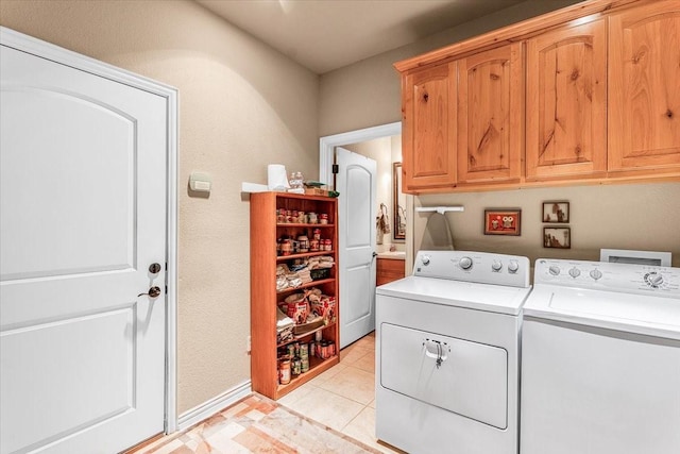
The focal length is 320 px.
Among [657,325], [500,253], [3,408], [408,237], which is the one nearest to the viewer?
[657,325]

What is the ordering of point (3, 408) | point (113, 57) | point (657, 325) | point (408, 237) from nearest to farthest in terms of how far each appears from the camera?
point (657, 325) → point (3, 408) → point (113, 57) → point (408, 237)

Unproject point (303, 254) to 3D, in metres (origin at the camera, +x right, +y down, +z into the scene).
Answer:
(-0.29, 0.22, 2.57)

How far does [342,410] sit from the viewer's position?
2150 millimetres

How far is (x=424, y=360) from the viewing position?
64.6 inches

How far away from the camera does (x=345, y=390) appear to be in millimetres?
2414

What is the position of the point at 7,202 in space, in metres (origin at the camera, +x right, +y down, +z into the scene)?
(-1.42, -0.10, 1.38)

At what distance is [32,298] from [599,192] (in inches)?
115

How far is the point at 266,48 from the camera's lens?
2.55 metres

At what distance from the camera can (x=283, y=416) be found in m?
2.08

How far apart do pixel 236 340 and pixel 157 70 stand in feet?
5.89

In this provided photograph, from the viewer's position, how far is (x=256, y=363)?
2.38 metres

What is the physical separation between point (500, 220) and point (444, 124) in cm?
73

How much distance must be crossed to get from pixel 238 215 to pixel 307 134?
1.11 m

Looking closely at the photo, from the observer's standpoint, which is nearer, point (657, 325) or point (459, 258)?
point (657, 325)

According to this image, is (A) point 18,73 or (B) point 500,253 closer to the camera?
(A) point 18,73

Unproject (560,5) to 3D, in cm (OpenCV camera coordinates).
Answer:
(134, -135, 197)

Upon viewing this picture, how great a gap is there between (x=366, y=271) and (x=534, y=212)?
6.14 ft

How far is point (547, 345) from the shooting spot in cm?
135

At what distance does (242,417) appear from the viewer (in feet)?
6.83

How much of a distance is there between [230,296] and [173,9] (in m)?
1.83

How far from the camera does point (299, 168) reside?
114 inches

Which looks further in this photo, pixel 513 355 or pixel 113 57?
pixel 113 57
